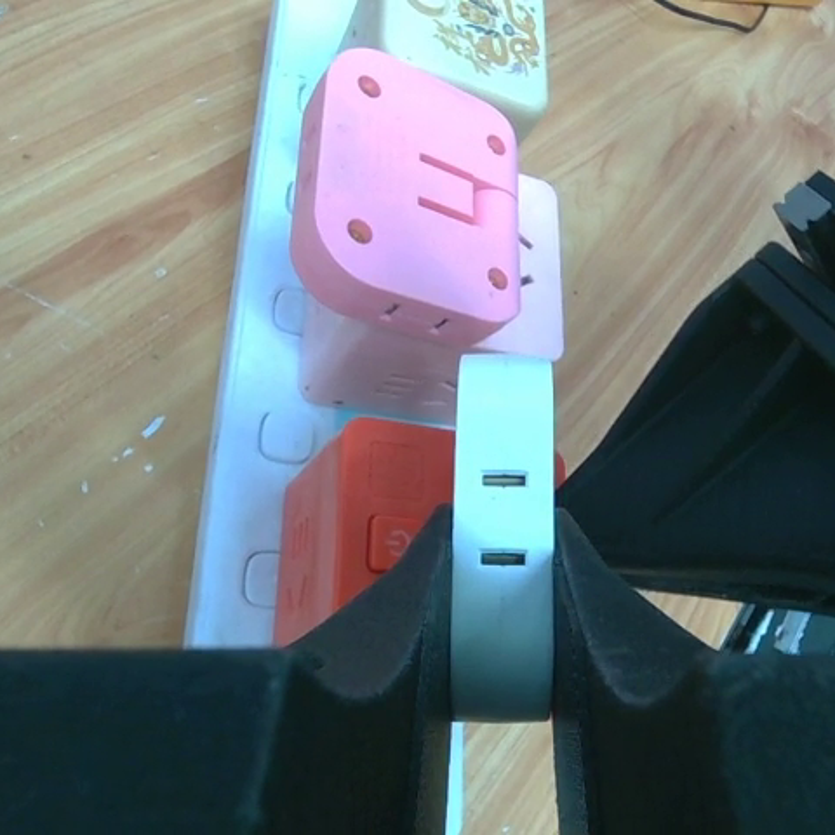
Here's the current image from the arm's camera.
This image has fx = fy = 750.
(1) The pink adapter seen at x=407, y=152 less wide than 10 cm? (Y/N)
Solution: Y
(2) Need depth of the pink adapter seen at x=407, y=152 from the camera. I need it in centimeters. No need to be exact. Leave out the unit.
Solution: 17
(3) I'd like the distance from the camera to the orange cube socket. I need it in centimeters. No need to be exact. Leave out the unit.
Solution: 17
